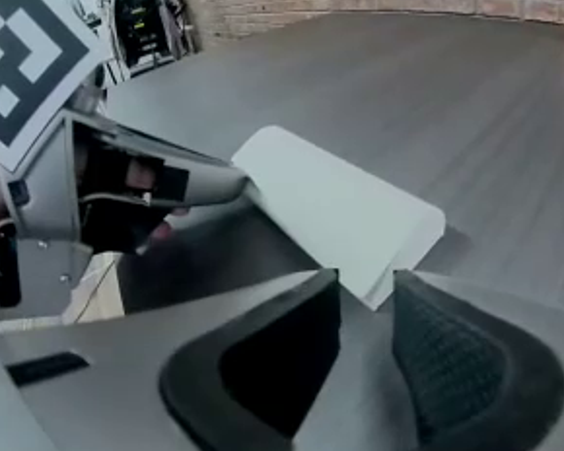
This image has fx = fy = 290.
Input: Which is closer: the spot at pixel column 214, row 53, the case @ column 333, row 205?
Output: The nearer one is the case @ column 333, row 205.
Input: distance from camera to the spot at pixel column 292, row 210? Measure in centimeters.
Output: That's 17.9 cm.
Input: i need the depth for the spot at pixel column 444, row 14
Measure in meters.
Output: Depth: 0.537 m.
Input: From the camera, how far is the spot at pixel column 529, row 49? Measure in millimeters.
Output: Estimated at 283 mm.
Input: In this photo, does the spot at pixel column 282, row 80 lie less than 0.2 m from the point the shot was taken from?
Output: no
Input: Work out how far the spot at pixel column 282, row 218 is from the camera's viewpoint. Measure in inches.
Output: I'd say 7.3 in.
